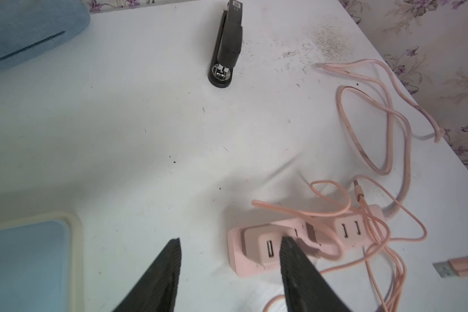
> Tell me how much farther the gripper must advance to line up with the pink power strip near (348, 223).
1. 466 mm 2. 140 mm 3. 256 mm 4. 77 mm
4
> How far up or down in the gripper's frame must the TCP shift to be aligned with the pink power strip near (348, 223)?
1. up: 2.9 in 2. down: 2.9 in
2
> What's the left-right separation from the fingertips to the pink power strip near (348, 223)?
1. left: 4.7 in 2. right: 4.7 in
2
